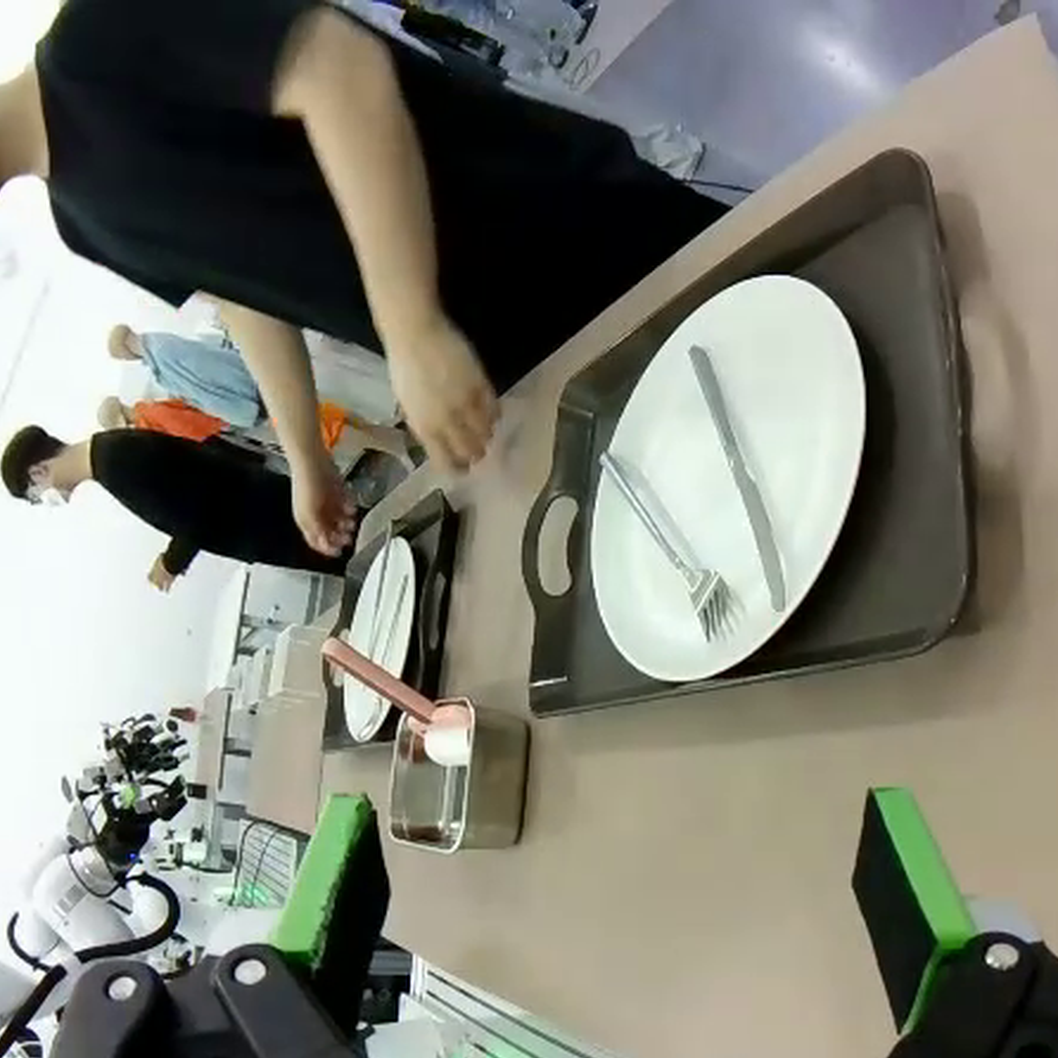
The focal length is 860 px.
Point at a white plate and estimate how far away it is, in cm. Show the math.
Position in the image: (784, 345)
Endpoints: (662, 676), (795, 278)
Size in the image = sqrt((795 - 662)^2 + (676 - 278)^2) = 420 px
Physical size ≈ 25.4 cm
Distance = focal length * physical size / size in the image = 860 * 25.4 / 420 = 52.0 cm
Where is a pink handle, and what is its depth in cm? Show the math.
Position in the image: (335, 651)
Endpoints: (324, 643), (432, 716)
Size in the image = sqrt((432 - 324)^2 + (716 - 643)^2) = 130 px
Physical size ≈ 11.0 cm
Distance = focal length * physical size / size in the image = 860 * 11.0 / 130 = 72.8 cm
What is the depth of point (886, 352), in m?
0.442
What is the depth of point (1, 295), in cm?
416.7
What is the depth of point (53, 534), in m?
4.426
